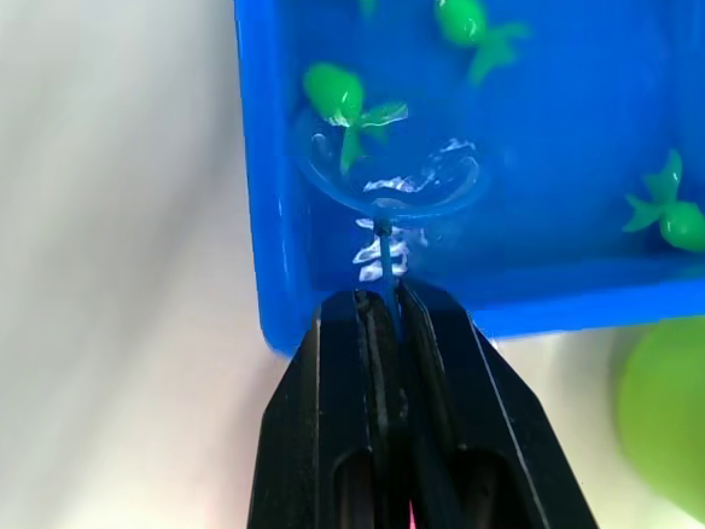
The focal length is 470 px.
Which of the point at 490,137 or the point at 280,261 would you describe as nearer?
the point at 280,261

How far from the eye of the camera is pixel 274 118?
0.124m

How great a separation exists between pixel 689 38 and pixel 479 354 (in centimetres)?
20.8

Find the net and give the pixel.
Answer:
[389, 182]

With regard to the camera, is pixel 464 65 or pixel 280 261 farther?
pixel 464 65

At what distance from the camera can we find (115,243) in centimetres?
19.6

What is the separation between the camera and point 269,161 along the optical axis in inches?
4.82

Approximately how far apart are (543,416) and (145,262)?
0.580 ft

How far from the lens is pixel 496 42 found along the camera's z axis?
7.17 inches

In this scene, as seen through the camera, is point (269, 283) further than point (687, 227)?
No

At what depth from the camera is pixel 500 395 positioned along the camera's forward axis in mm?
62

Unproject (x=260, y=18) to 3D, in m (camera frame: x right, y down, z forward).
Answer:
(-0.024, -0.064, 0.122)

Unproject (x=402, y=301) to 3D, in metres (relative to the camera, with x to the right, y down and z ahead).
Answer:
(0.009, 0.006, 0.082)

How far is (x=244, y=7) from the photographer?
0.121 meters

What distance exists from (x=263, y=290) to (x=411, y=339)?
0.185ft

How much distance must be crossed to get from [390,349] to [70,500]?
20.1 cm

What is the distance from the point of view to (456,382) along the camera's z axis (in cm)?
6.3

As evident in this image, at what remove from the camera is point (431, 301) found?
0.077m
